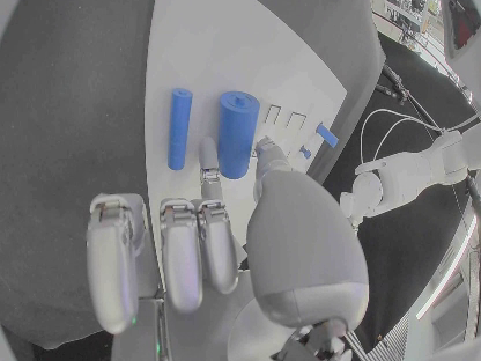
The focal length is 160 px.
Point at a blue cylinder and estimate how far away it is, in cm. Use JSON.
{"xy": [238, 112], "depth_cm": 11.1}
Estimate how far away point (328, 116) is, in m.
0.303
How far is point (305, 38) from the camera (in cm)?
14.6
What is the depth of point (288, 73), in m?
0.160
